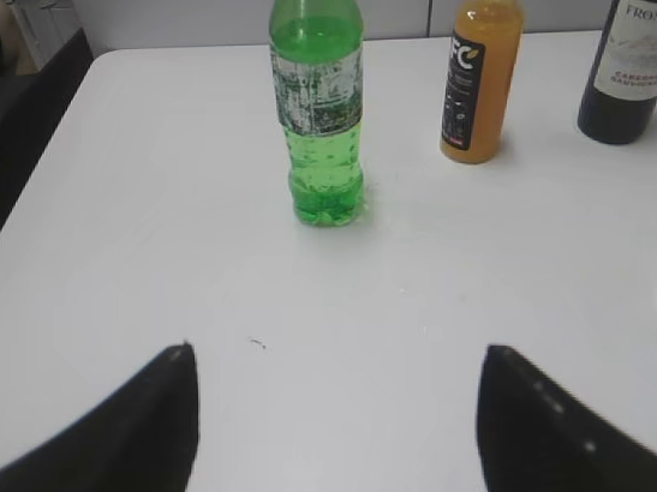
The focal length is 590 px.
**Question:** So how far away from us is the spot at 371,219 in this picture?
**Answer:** 0.458 m

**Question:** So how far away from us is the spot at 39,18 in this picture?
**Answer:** 0.930 m

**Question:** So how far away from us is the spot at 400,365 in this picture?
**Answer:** 0.368 m

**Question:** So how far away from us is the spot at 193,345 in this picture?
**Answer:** 0.380 m

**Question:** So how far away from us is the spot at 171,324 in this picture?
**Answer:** 0.392 m

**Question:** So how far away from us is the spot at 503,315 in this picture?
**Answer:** 0.393 m

